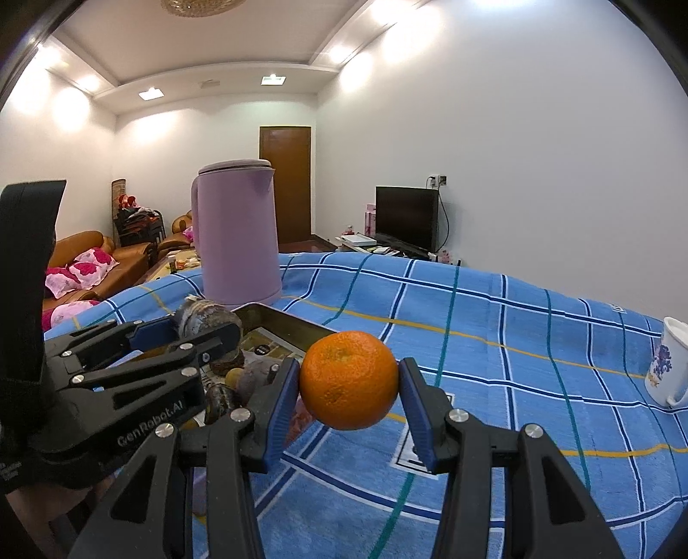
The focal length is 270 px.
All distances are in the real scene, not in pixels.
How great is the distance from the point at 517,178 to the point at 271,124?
3.985 meters

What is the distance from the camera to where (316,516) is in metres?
0.123

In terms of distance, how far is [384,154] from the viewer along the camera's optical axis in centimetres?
228.2

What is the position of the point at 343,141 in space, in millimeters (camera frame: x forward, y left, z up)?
(3003, 51, 2004)

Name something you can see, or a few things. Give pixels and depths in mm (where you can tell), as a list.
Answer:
- kettle (236, 231): 349 mm
- television (406, 217): 1935 mm
- tray (292, 322): 286 mm
- mug (669, 360)
- cloth (494, 343): 302 mm
- brown door (284, 185): 4092 mm

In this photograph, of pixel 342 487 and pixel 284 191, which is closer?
pixel 342 487

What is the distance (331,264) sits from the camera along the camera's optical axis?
1.510ft

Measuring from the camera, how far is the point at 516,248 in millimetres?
1254

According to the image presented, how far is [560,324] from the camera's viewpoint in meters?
0.288

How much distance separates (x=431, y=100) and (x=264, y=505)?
229.0 cm

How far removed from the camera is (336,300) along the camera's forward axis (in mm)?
413

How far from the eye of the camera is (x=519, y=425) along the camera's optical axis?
17.9cm

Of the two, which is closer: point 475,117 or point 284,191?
point 475,117

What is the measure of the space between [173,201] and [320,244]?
2.587m

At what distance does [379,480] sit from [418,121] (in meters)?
2.295

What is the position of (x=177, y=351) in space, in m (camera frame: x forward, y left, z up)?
(0.107, 0.083, -0.027)

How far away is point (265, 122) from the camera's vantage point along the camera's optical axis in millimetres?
3548

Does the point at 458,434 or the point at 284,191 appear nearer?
the point at 458,434
